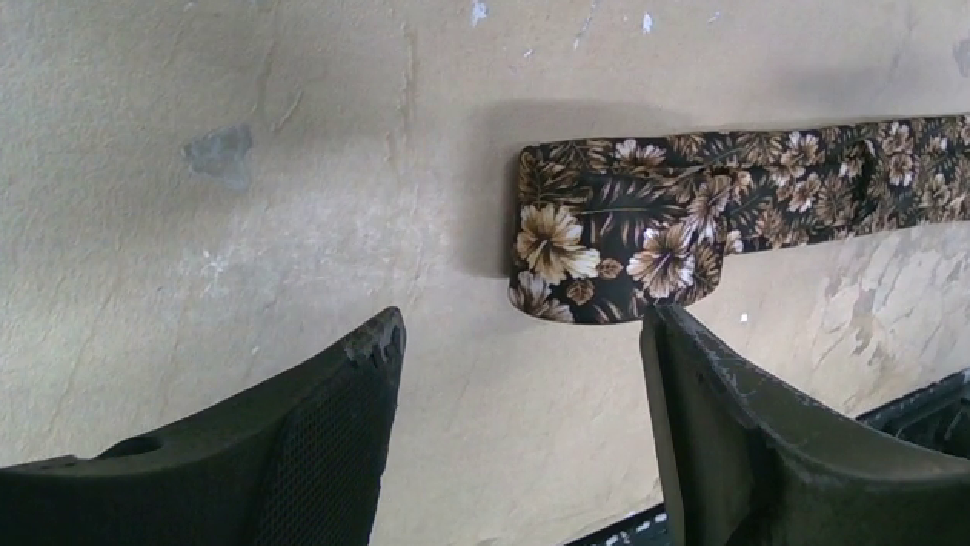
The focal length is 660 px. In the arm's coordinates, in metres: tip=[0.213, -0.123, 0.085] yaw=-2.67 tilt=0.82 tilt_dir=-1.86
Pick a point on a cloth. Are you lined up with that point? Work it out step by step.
Cloth: at (640, 206)
Going straight down, the gripper lands at: (399, 234)
Error right in the image ≈ 0.057 m
Error up in the image ≈ 0.011 m
Image right, in the arm's axes = (cos(yaw), sin(yaw)) = (cos(-2.67), sin(-2.67)) = (-0.891, -0.454)
Image up, in the arm's axes = (-sin(yaw), cos(yaw)) = (0.454, -0.891)
Move = error right · image right + error up · image up = 0.057 · (-0.891, -0.454) + 0.011 · (0.454, -0.891) = (-0.046, -0.036) m
Goal = tip + move = (0.213, -0.123) + (-0.046, -0.036) = (0.167, -0.159) m
Distance to move = √((-0.046)² + (-0.036)²) = 0.058 m
Lined up (within 0.02 m)? 0.058 ≥ 0.02, so no
